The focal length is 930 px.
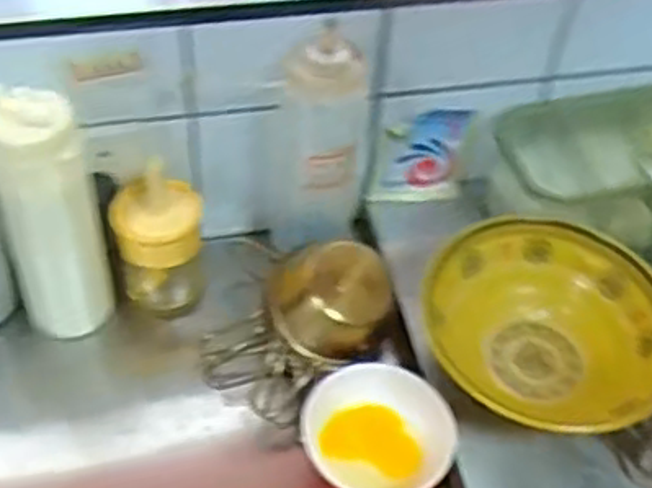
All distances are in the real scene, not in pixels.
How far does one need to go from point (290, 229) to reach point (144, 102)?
169 millimetres

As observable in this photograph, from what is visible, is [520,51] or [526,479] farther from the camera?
[520,51]

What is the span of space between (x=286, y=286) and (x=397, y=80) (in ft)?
0.628

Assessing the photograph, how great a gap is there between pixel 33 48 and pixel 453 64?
1.064ft

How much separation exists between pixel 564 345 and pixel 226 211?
31.1 cm

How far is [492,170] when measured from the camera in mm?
812

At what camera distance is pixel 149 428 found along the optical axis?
0.716 m

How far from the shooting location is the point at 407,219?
0.942 metres

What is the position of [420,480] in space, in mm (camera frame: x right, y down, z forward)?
(68, 170, 671)

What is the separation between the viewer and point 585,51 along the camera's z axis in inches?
30.15

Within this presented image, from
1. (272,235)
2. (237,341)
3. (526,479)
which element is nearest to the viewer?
(526,479)

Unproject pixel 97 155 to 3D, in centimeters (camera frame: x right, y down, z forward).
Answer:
(-18.1, -7.0, 73.9)

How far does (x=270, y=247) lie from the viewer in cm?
81.5

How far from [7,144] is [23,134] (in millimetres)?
14

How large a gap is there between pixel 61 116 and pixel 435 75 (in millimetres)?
305

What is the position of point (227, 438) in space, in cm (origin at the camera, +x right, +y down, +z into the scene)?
(-7.4, 14.8, 71.0)

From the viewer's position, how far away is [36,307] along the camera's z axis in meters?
0.750

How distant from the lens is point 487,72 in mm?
766

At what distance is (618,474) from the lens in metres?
0.677

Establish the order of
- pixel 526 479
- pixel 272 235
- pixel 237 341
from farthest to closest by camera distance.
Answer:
pixel 272 235 → pixel 237 341 → pixel 526 479

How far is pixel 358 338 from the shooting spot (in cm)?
70.2

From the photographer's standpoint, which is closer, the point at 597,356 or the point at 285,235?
the point at 597,356

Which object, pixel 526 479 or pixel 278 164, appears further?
pixel 278 164
